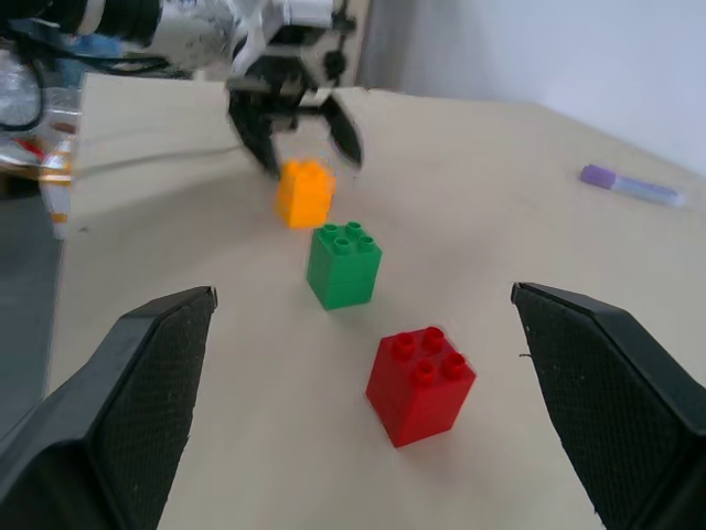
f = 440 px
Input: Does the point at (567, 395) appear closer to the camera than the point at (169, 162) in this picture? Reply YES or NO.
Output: YES.
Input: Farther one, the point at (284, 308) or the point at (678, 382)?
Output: Farther: the point at (284, 308)
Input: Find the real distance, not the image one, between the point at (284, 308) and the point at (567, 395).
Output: About 7.7 in.
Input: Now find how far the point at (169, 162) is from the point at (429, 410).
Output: Best guess: 12.7 in.
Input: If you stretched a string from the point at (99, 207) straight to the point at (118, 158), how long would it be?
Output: ~3.5 in
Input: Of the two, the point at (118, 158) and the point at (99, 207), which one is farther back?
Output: I'd go with the point at (118, 158).
